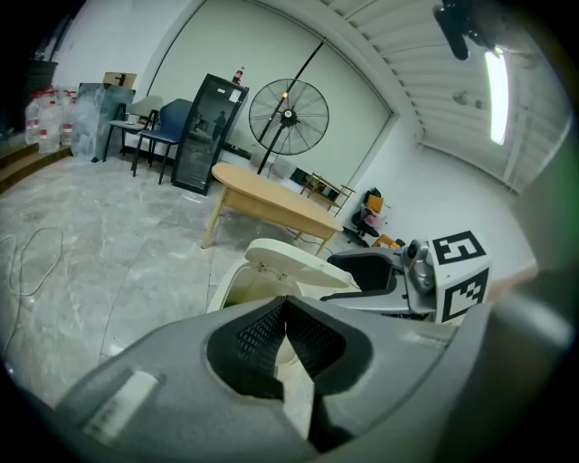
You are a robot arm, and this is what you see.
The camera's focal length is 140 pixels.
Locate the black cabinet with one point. (207,132)
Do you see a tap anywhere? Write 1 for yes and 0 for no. 0
